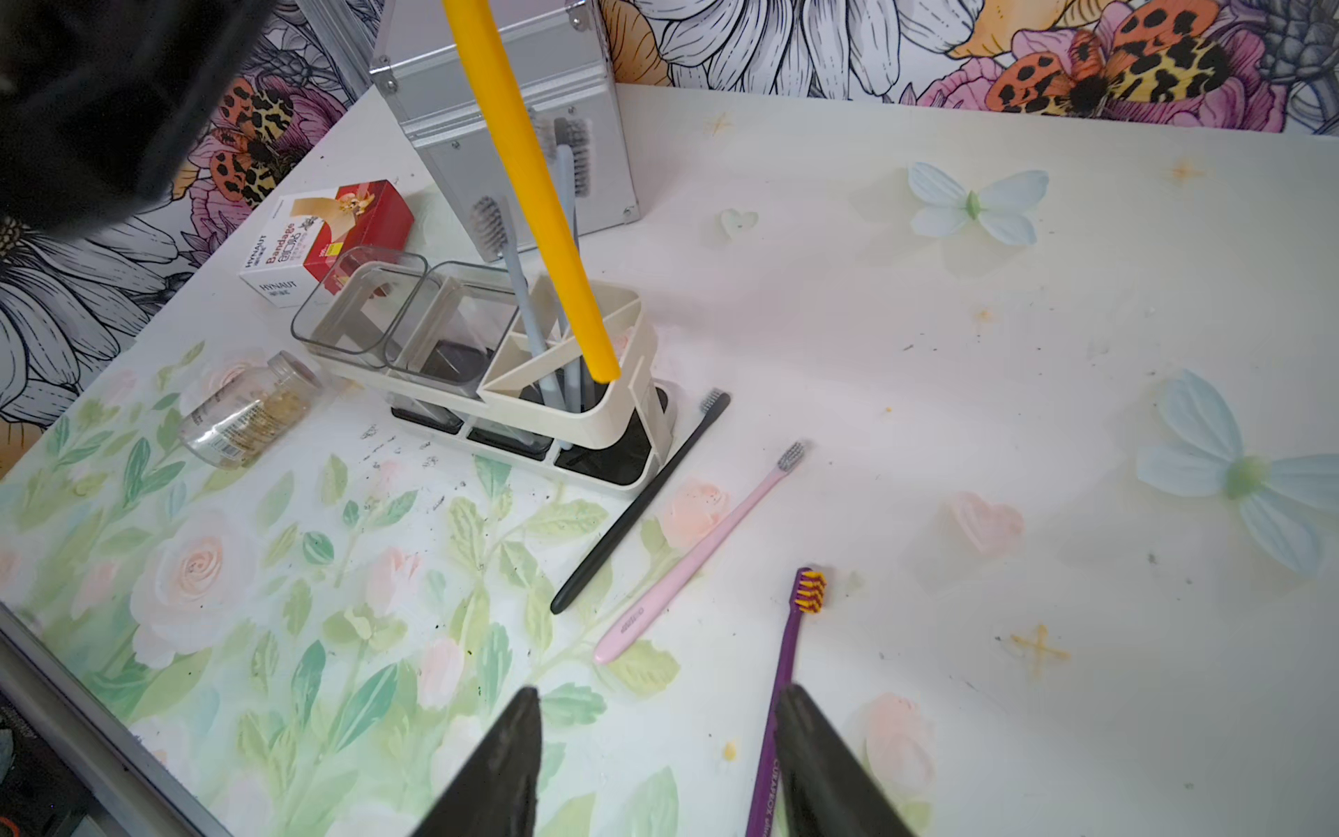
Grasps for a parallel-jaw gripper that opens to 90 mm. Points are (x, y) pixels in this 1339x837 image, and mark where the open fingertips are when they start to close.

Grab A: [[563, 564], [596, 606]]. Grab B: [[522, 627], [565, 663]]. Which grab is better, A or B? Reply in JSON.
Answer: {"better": "A", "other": "misses"}

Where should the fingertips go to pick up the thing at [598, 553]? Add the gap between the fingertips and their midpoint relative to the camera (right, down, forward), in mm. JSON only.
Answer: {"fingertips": [[567, 558], [610, 589]], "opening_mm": 37, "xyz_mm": [-46, 84, 311]}

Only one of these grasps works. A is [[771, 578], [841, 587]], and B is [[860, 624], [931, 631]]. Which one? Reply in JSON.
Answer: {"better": "A", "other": "misses"}

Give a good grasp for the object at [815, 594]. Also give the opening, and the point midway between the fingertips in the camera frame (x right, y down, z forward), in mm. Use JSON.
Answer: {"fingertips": [[771, 589], [841, 594]], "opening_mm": 41, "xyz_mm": [90, 87, 283]}

